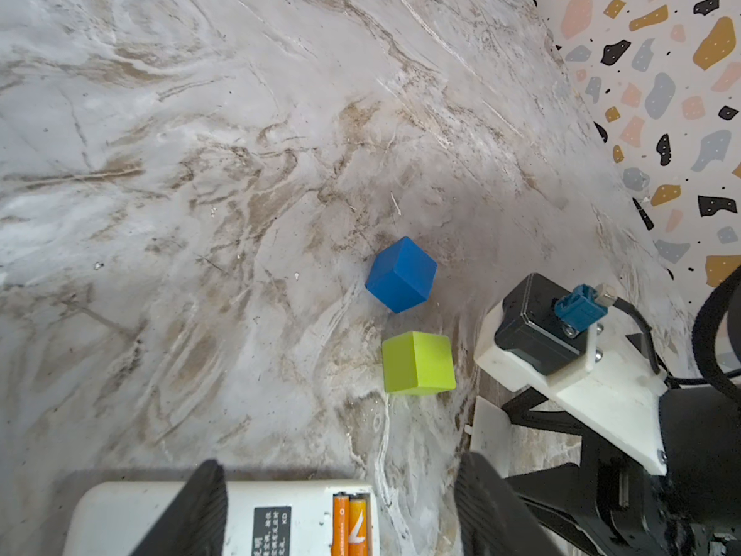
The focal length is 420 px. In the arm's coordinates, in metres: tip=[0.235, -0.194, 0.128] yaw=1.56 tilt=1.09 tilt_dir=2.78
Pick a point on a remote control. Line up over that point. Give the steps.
Remote control: at (301, 496)
Where the gripper would land: (182, 495)
Offset right in the picture ≈ 0.048 m
Offset up in the picture ≈ 0.000 m
Picture right, in the arm's axes = (cos(yaw), sin(yaw)) = (cos(1.56), sin(1.56)) = (0.011, 1.000)
Picture up, in the arm's axes = (-sin(yaw), cos(yaw)) = (-1.000, 0.011)
Move = offset right × picture right + offset up × picture up = 0.048 × (0.011, 1.000) + 0.000 × (-1.000, 0.011) = (0.001, 0.048) m
Goal = tip + move = (0.235, -0.194) + (0.001, 0.048) = (0.236, -0.146) m
Length of the move = √(0.001² + 0.048²) = 0.048 m
Lined up already (within 0.02 m)? 0.048 ≥ 0.02, so no
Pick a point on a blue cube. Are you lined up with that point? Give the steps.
Blue cube: at (401, 273)
Where the gripper would land: (182, 495)
Offset right in the picture ≈ 0.103 m
Offset up in the picture ≈ 0.109 m
Picture right, in the arm's axes = (cos(yaw), sin(yaw)) = (cos(1.56), sin(1.56)) = (0.011, 1.000)
Picture up, in the arm's axes = (-sin(yaw), cos(yaw)) = (-1.000, 0.011)
Move = offset right × picture right + offset up × picture up = 0.103 × (0.011, 1.000) + 0.109 × (-1.000, 0.011) = (-0.108, 0.104) m
Goal = tip + move = (0.235, -0.194) + (-0.108, 0.104) = (0.127, -0.090) m
Length of the move = √((-0.108)² + 0.104²) = 0.150 m
Lined up (within 0.02 m)? 0.150 ≥ 0.02, so no
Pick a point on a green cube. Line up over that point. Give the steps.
Green cube: at (417, 362)
Where the gripper would land: (182, 495)
Offset right in the picture ≈ 0.111 m
Offset up in the picture ≈ 0.061 m
Picture right, in the arm's axes = (cos(yaw), sin(yaw)) = (cos(1.56), sin(1.56)) = (0.011, 1.000)
Picture up, in the arm's axes = (-sin(yaw), cos(yaw)) = (-1.000, 0.011)
Move = offset right × picture right + offset up × picture up = 0.111 × (0.011, 1.000) + 0.061 × (-1.000, 0.011) = (-0.060, 0.112) m
Goal = tip + move = (0.235, -0.194) + (-0.060, 0.112) = (0.175, -0.082) m
Length of the move = √((-0.060)² + 0.112²) = 0.127 m
Lined up already (within 0.02 m)? 0.127 ≥ 0.02, so no
